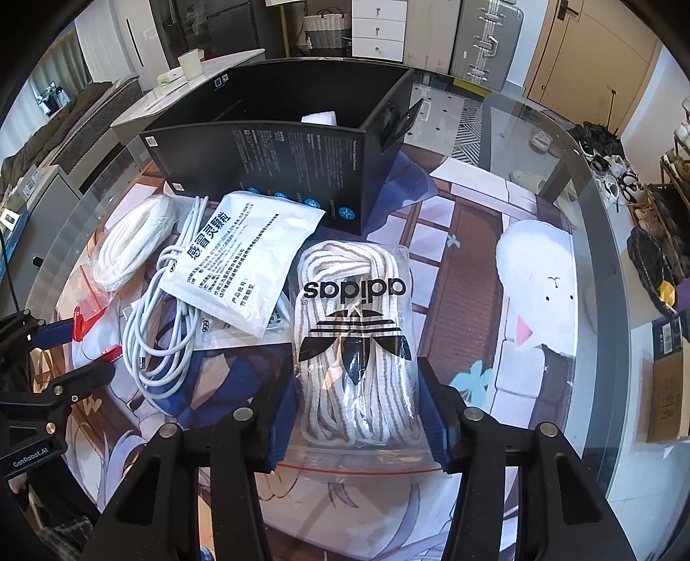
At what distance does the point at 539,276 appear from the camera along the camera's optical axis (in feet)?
0.49

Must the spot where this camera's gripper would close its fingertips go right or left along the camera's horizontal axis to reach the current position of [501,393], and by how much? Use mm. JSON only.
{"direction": "right", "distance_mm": 77}

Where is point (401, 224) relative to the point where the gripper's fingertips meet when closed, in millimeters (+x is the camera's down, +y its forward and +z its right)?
(-84, 34, 27)

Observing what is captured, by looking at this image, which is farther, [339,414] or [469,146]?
[469,146]

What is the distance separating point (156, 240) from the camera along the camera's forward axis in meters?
0.14

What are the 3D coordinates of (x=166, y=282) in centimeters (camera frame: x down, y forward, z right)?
(-0.8, 11.0, -9.8)

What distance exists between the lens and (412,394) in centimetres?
10.0

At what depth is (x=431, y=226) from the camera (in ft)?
0.54

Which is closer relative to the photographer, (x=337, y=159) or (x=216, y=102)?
(x=337, y=159)

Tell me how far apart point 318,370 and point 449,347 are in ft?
0.23

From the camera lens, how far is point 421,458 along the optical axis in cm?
10.9

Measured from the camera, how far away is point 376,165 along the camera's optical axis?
134mm

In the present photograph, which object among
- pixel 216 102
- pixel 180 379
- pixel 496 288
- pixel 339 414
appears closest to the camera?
pixel 339 414

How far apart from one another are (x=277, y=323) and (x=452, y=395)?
85 millimetres

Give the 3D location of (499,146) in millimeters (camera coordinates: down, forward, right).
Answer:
(-661, 893, 615)

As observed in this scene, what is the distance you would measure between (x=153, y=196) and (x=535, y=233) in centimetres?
29.9

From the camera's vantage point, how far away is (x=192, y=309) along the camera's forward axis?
0.12 metres

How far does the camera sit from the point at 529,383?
0.12m

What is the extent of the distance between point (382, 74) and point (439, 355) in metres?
0.20

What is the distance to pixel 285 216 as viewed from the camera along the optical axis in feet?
0.45

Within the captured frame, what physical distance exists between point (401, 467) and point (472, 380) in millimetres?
57

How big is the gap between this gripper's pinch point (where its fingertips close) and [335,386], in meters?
0.03

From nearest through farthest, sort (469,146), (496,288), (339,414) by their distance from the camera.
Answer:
1. (339,414)
2. (496,288)
3. (469,146)

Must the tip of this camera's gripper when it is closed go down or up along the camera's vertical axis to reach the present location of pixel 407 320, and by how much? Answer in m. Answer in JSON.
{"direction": "up", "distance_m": 0.027}

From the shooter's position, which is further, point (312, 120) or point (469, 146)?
point (469, 146)

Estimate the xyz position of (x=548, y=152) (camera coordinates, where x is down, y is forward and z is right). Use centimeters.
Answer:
(-73.5, 91.5, 95.5)

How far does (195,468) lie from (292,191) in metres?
0.14
